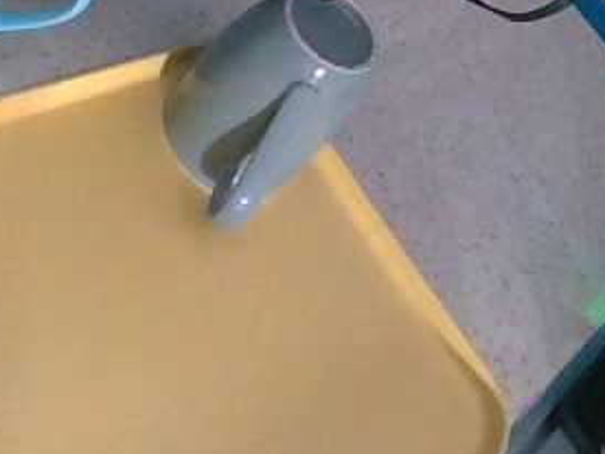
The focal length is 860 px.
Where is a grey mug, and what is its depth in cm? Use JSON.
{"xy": [270, 101], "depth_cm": 38.9}
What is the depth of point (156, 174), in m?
0.43
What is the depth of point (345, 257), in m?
0.46
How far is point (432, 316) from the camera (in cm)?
46.0
